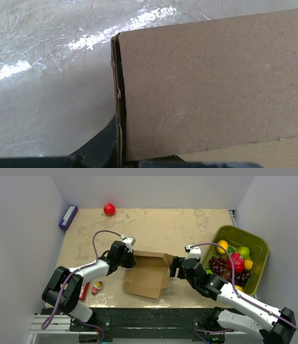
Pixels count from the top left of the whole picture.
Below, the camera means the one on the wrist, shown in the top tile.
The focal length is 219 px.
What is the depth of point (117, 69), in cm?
8.1
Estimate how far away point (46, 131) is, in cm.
17.3
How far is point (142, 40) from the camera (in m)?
0.083
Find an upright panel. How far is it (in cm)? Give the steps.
Position in the image: (213, 93)
Opposite edges: (210, 20), (226, 147)
Apparent span = sqrt((226 - 210)**2 + (147 - 20)**2) = 128 px
Actual span ~ 4.7 cm
Distance from the camera = focal length * actual span / apparent span = 219 * 4.7 / 128 = 8.0 cm
